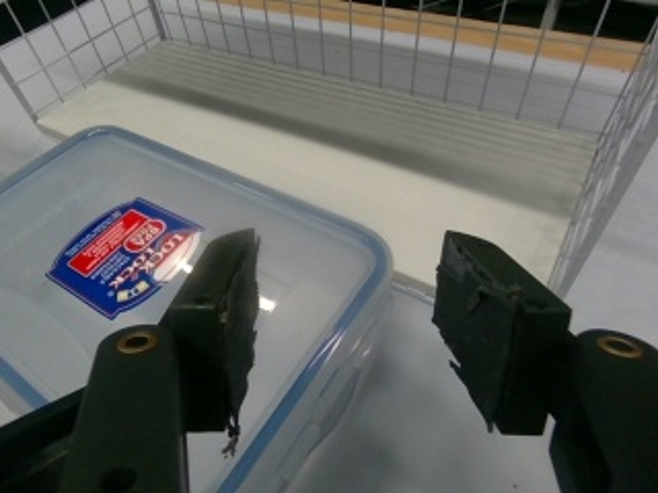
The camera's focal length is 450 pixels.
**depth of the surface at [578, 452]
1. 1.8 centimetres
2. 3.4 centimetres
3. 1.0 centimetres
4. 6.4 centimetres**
4

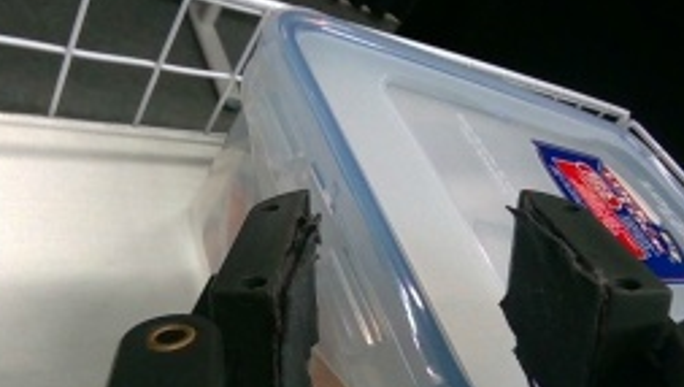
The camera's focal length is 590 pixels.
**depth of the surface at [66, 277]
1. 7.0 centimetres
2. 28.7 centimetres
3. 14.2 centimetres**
3

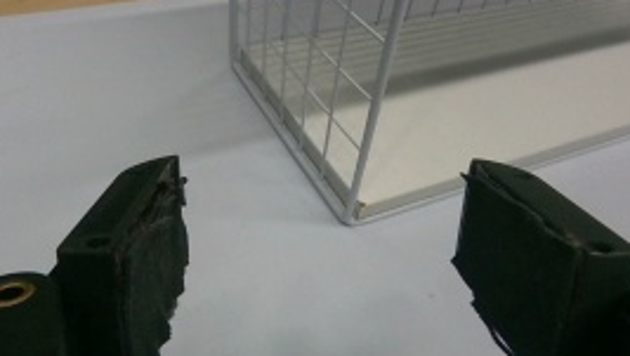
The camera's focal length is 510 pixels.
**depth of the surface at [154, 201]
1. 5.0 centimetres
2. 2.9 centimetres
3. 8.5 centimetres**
3

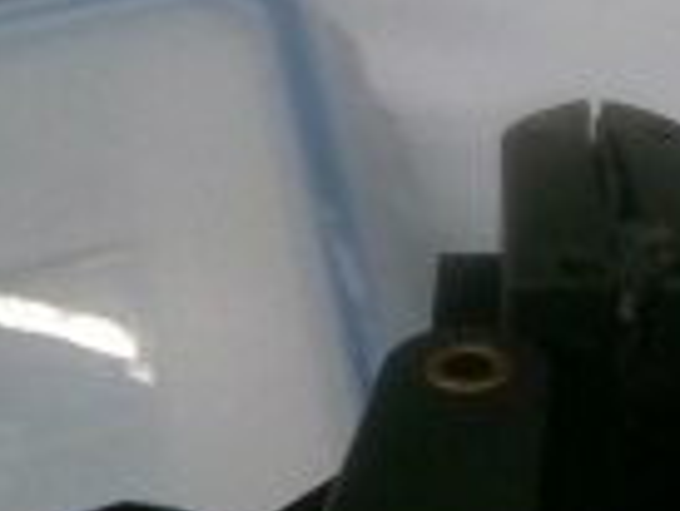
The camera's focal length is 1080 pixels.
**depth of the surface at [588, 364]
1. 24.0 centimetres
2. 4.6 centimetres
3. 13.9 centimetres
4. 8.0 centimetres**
4

